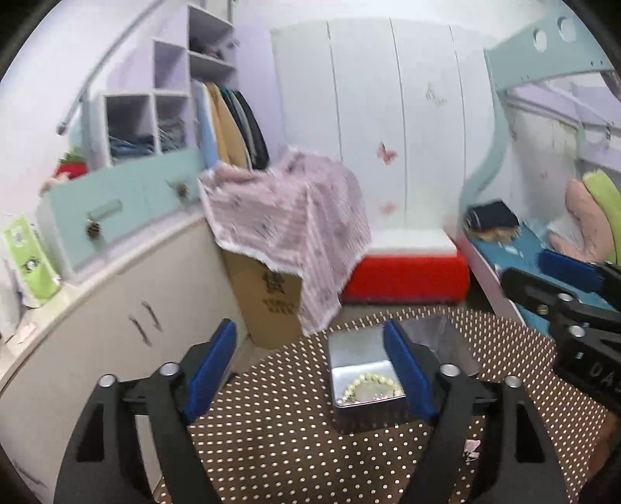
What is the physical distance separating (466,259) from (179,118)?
177.7 cm

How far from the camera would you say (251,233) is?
35.91 inches

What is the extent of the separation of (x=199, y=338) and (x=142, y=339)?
11.89 inches

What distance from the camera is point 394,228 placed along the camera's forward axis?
1538 millimetres

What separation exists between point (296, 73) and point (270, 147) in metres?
0.551

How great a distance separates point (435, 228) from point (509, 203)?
623 mm

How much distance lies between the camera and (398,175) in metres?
1.381

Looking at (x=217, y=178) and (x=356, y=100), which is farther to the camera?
(x=356, y=100)

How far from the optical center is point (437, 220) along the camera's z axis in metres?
1.444

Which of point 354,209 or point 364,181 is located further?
point 364,181

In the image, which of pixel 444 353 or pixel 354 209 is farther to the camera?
pixel 354 209

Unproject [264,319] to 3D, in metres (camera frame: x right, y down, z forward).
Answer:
(-0.237, 0.299, 1.163)

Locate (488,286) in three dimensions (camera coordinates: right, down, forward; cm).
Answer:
(87.8, 13.1, 95.4)

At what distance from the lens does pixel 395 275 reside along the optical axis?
4.254 ft

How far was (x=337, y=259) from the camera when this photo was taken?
1.021 metres

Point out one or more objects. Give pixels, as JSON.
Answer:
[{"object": "pink scrap", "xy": [472, 449]}]

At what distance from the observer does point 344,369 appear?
279mm

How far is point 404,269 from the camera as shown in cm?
126.9
